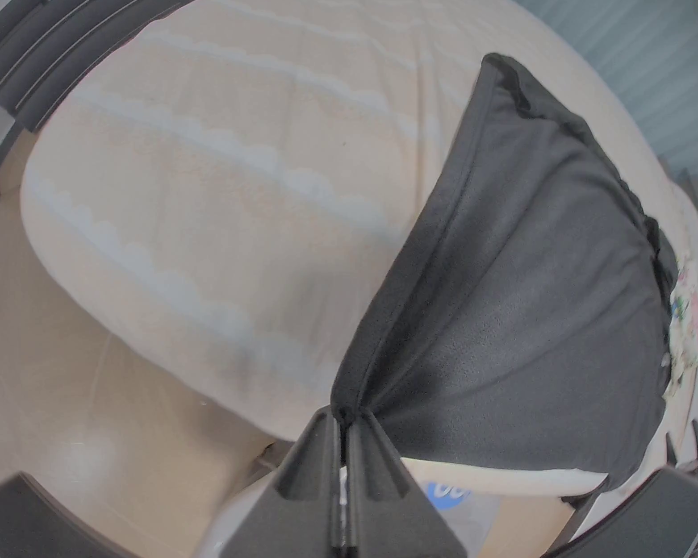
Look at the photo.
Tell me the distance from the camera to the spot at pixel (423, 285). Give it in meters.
roughly 0.112 m
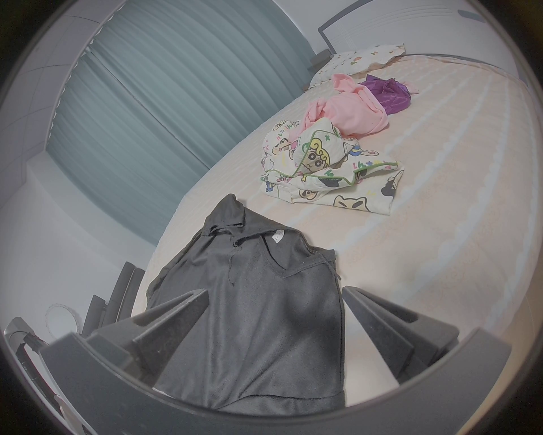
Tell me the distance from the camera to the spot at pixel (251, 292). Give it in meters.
roughly 0.177 m
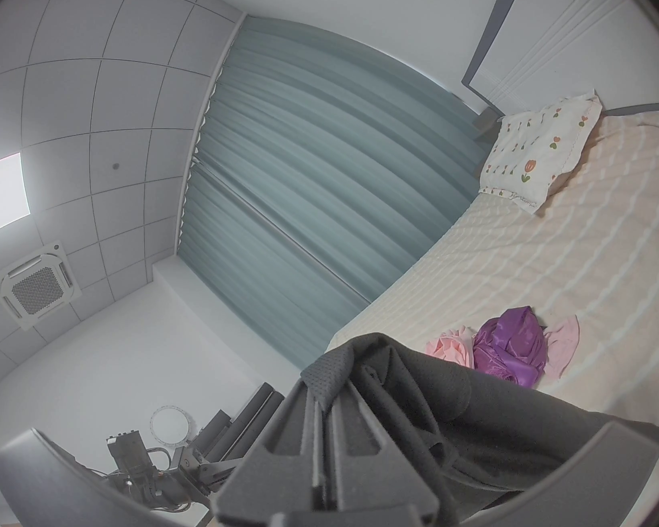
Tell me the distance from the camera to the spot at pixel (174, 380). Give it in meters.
roughly 2.014 m
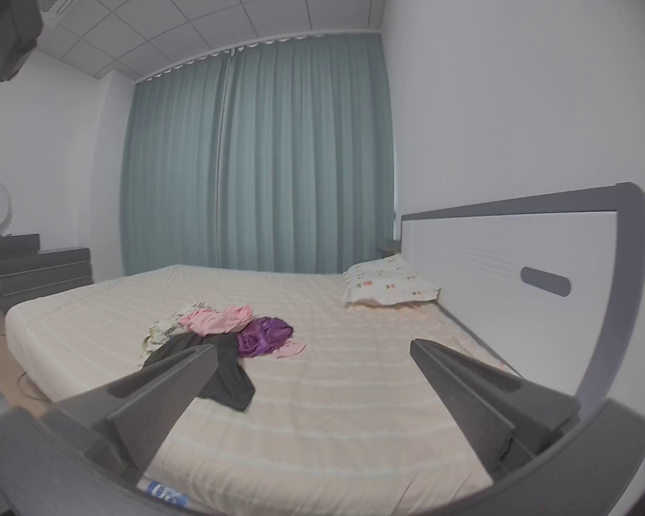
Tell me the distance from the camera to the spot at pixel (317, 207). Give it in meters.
roughly 1.882 m
